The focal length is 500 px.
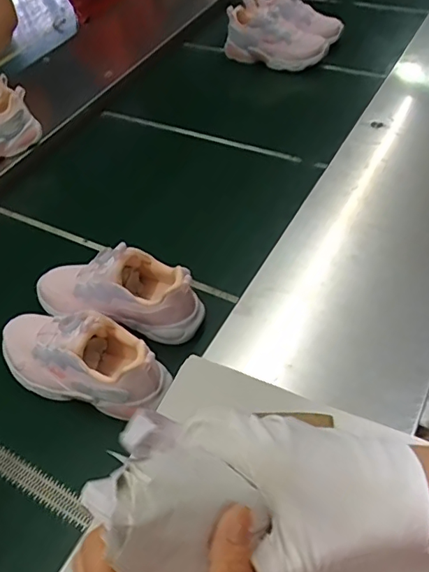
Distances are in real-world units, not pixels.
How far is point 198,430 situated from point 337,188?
0.551 meters

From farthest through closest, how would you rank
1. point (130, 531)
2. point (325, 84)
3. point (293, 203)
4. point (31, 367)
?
point (325, 84)
point (293, 203)
point (31, 367)
point (130, 531)

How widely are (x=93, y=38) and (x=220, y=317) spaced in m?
1.330

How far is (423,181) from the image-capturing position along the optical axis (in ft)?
2.405

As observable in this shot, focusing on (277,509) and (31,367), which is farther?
(31,367)

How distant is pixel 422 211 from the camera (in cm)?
70.8

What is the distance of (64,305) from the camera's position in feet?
2.070

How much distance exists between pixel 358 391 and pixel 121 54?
1.410m

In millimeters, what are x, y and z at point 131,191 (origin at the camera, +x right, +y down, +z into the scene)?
(-184, -210, 1113)

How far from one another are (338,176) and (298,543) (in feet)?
2.063

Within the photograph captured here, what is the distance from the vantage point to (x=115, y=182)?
1.116m

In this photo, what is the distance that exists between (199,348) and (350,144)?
447mm

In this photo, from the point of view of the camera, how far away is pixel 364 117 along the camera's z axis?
84.9 centimetres

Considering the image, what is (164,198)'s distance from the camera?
3.559 feet

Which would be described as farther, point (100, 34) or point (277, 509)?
point (100, 34)

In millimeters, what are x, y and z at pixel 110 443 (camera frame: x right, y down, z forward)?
(-141, 214, 674)

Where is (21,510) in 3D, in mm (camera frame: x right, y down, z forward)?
(-200, 233, 508)

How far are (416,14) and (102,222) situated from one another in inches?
32.65

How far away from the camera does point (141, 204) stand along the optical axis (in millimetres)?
1123

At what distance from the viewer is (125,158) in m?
1.067

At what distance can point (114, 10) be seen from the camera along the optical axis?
146.9cm

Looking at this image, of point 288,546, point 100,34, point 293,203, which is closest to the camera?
point 288,546

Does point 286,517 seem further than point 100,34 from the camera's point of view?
No
